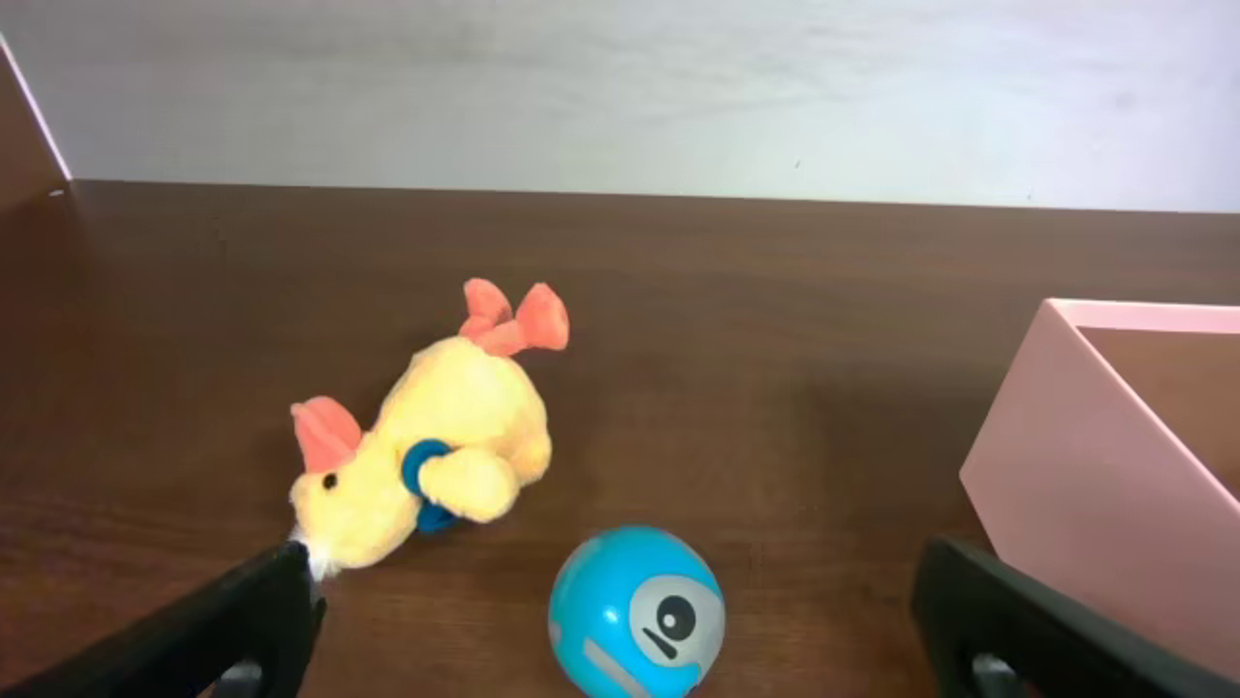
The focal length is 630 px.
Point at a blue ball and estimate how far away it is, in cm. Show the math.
Location: (634, 619)
Opposite edges: (549, 612), (723, 612)
Size in the image = 723 − 549 = 174 px
Actual size ≈ 5.5 cm
Distance = focal length × actual size / size in the image = 630 × 5.5 / 174 = 19.9 cm
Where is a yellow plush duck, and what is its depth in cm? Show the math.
Location: (454, 448)
Opposite edges: (294, 533), (567, 340)
Size in the image = √((567 − 294)² + (533 − 340)²) = 334 px
Actual size ≈ 13.3 cm
Distance = focal length × actual size / size in the image = 630 × 13.3 / 334 = 25.1 cm
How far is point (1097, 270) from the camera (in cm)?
49.0
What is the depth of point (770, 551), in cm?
27.3
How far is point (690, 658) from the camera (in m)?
0.188
